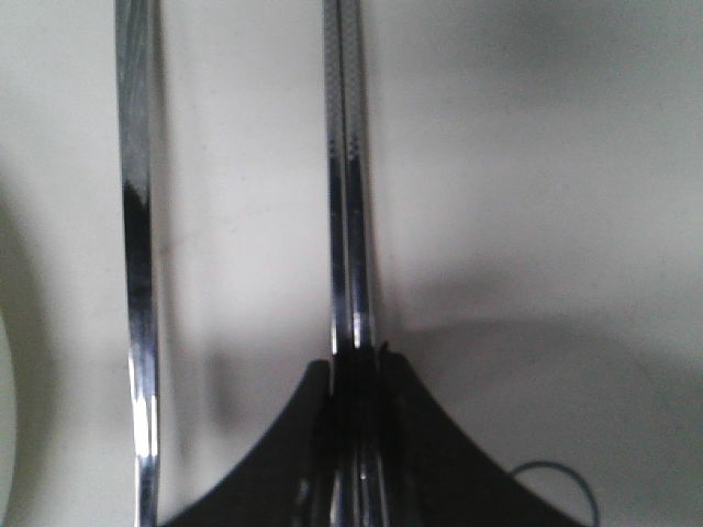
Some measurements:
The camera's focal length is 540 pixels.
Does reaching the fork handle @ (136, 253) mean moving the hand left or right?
Left
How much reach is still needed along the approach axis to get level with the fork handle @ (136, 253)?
2.5 centimeters
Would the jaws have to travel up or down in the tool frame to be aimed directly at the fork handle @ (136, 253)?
Up
